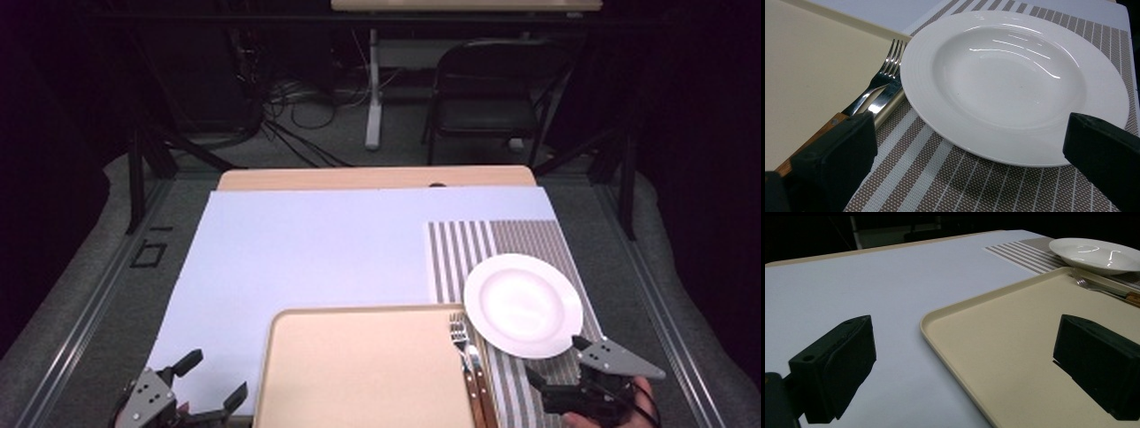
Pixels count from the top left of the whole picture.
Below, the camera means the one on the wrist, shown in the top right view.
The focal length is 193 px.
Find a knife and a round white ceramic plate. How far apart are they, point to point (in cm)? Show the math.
Knife: at (880, 105), depth ≈ 18.6 cm
Round white ceramic plate: at (1013, 79), depth ≈ 21.4 cm
Difference across the image ≈ 14.0 cm
Depth difference = 21.4 - 18.6 = 2.8 cm
Straight-line distance = √(difference across the image² + depth difference²) = √(14.0² + 2.8²) = 14.3 cm
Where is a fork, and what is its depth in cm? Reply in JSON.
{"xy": [877, 84], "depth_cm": 20.6}
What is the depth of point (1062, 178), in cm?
15.5
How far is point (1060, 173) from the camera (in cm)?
15.8
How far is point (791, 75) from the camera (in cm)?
21.4
